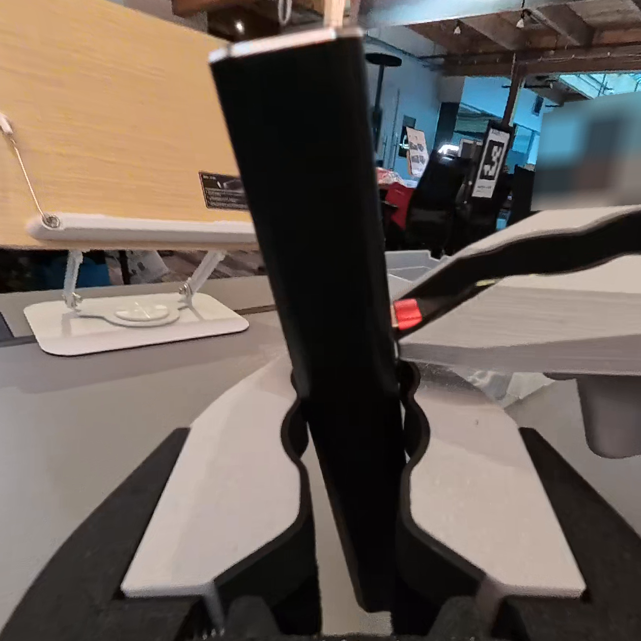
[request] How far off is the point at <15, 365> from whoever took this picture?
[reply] 41.2 centimeters
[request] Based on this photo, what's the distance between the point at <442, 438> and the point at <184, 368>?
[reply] 38.9 centimeters
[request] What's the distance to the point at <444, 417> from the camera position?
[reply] 9.1 centimeters
